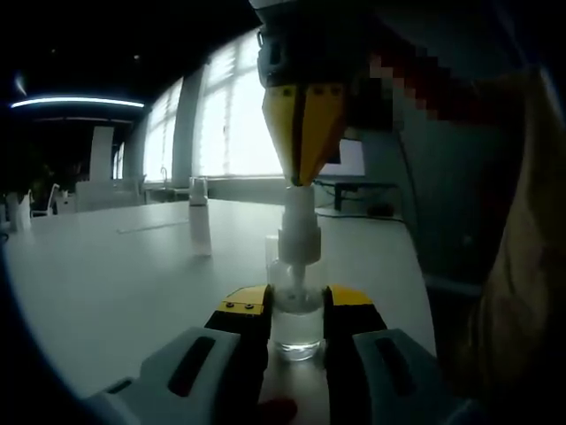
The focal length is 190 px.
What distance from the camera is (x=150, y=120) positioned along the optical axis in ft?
10.328

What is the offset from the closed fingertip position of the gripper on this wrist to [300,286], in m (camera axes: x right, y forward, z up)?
(0.009, -0.033, 0.009)

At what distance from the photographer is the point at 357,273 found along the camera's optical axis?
220 millimetres

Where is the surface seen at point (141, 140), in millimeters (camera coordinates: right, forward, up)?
(-3550, 3324, 1588)

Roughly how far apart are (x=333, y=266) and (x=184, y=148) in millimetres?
2637

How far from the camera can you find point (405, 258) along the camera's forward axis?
9.81 inches

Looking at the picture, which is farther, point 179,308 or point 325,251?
point 325,251

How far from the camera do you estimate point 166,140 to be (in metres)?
2.641

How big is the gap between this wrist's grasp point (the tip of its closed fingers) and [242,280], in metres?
0.103

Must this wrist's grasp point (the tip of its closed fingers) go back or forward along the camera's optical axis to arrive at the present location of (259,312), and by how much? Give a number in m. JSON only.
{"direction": "back", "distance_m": 0.050}

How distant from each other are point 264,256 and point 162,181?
3.183 meters

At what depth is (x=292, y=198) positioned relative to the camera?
0.297ft

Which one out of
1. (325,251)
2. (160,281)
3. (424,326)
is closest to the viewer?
(424,326)

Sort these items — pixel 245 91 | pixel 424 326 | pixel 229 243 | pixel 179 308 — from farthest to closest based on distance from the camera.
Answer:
pixel 245 91
pixel 229 243
pixel 179 308
pixel 424 326

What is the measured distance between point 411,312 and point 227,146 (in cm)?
195.9

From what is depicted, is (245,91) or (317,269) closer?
(317,269)

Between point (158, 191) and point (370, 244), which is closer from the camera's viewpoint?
point (370, 244)

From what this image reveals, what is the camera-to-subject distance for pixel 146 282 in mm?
164

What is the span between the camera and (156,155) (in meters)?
2.917

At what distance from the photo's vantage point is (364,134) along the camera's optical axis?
3.309ft

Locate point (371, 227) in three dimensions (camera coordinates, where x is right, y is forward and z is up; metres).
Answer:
(0.223, 0.461, -0.058)

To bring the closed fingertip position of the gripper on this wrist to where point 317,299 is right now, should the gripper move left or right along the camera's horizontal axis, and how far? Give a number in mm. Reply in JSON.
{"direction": "right", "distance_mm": 18}

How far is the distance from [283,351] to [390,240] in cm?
33.5

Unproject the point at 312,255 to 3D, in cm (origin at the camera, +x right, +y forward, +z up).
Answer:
(1.3, 9.1, -2.5)

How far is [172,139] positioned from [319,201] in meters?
2.597

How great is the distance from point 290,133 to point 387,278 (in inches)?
8.08

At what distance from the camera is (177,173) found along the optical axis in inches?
93.40
